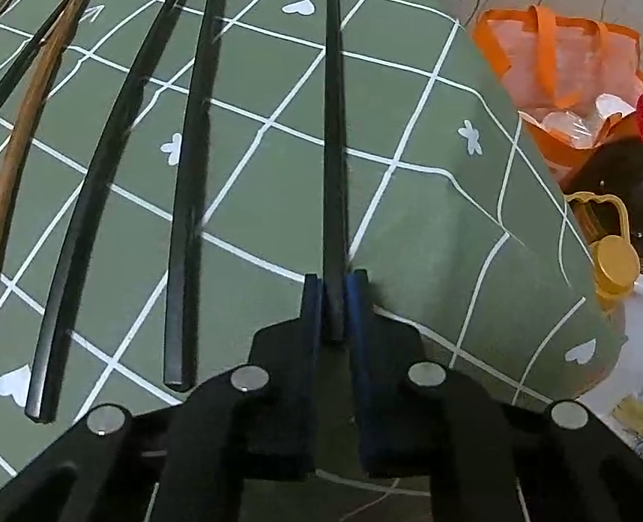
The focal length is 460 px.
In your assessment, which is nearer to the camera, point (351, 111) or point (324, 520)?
point (324, 520)

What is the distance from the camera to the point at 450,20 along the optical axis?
0.194 metres

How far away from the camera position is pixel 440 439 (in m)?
0.073

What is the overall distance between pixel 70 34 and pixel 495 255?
21.6 cm

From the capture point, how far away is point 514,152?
18.0 centimetres

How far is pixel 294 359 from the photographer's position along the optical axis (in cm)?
9.3

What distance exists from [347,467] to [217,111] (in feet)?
0.433

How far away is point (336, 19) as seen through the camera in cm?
19.2

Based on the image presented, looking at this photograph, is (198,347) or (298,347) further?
(198,347)

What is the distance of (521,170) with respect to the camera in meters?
0.180

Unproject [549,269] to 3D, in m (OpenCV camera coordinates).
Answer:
(0.089, 0.006, 0.166)

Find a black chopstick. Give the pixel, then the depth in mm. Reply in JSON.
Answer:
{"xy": [333, 105], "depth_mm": 166}

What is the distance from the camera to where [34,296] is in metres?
0.132

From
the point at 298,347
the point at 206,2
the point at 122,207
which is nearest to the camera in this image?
the point at 298,347

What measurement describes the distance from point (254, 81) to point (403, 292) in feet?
0.335

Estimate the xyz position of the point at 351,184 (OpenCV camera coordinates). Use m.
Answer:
(0.010, -0.025, 0.149)

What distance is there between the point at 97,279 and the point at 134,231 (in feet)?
0.067

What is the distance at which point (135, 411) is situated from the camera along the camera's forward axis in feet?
0.395
